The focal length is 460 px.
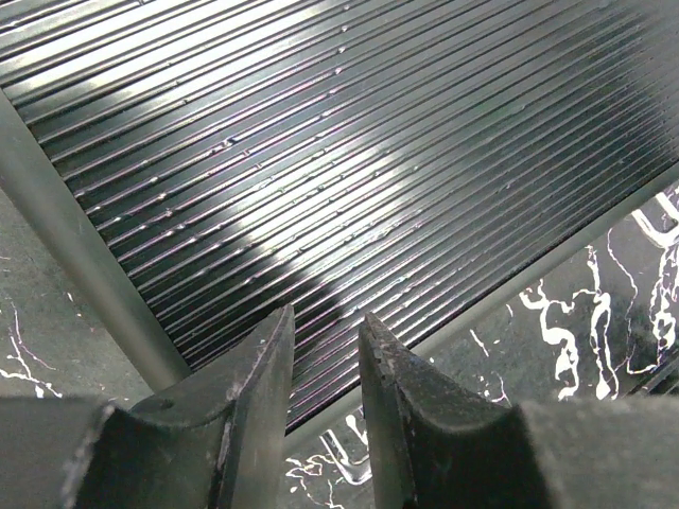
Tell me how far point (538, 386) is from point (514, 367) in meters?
0.034

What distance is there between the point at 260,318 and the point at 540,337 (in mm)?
234

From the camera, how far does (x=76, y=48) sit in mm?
106

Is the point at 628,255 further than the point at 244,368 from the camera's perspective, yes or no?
Yes

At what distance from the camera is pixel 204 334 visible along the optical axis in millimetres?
135

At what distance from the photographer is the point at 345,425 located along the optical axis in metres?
0.256

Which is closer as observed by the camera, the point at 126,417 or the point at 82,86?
the point at 126,417

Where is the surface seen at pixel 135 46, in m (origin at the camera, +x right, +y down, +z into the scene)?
(-0.050, -0.051, 0.111)

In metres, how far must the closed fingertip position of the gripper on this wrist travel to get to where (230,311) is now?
0.030

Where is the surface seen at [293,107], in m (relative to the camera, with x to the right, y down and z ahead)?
(-0.013, -0.042, 0.131)

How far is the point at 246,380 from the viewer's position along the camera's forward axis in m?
0.084

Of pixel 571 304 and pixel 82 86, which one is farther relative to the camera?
pixel 571 304

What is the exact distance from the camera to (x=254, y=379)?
0.278 ft

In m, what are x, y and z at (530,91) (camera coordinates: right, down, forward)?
(0.069, -0.059, 0.168)

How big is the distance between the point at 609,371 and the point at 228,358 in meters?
0.354

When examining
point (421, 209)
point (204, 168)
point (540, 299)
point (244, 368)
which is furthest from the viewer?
point (540, 299)

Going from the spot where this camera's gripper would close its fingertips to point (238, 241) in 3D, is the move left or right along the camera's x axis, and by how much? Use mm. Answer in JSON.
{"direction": "left", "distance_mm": 24}

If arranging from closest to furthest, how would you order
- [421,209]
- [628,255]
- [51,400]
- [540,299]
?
1. [51,400]
2. [421,209]
3. [540,299]
4. [628,255]

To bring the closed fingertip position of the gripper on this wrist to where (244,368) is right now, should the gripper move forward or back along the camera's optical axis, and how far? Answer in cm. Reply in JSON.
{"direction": "back", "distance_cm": 5.9}

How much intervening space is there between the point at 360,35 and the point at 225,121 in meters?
0.048

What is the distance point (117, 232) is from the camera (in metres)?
0.118

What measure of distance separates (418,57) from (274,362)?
0.104 metres

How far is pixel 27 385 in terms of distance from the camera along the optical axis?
0.589 feet

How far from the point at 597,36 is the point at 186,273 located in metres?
0.176

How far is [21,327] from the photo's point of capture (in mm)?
174

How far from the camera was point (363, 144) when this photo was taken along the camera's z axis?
0.142 m

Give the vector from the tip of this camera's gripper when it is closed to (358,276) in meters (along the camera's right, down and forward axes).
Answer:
(0.012, -0.012, 0.003)
